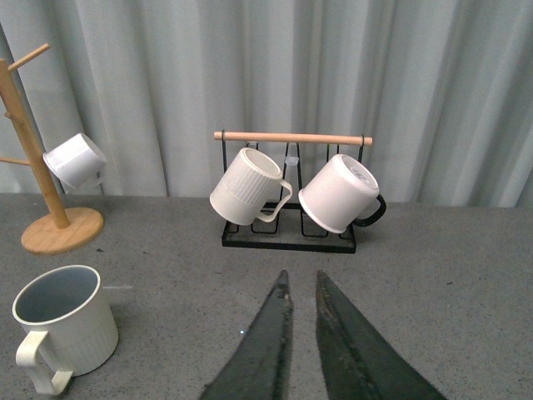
1. How far should the hand move laterally to line up with the smooth white mug at (341, 194), in cm? Leave out the unit. Use signs: + is left.
-9.4
2. What is the depth gap between the gripper fingertips and the smooth white mug at (341, 194), along the approach direction only, in cm? Leave out the unit.
33.2
3. lateral delta fingertips to the ribbed mug at (248, 186)
[cm] Leave out the unit. Count left as positive.
+3.6
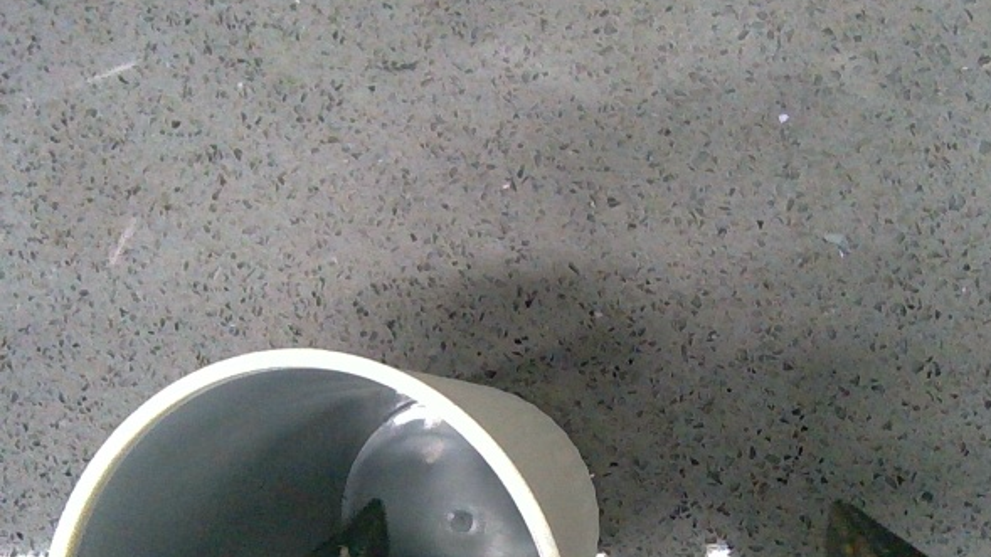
4. How far should the hand move laterally to line up with the cup at (219, 510), in cm? Leave out the unit. Positive means left.
+7.0
5. What is the depth gap between the gripper fingertips and the cup at (219, 510), along the approach direction only, in cm? Leave out the unit.
2.2
